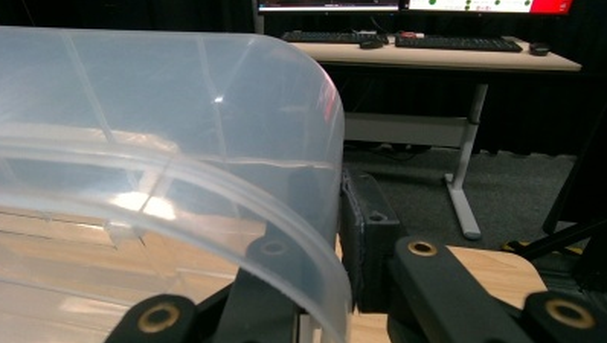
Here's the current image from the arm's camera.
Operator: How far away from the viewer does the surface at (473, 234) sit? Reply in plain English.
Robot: Close to 141 cm.
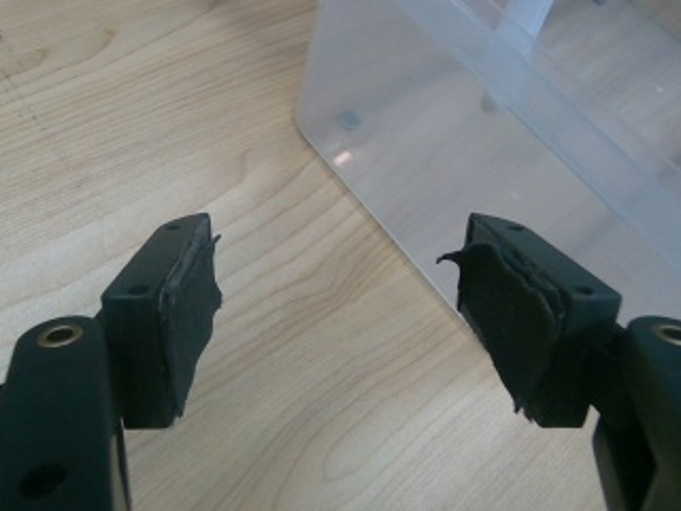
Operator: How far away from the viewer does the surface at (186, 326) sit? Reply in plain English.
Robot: Close to 8 cm.
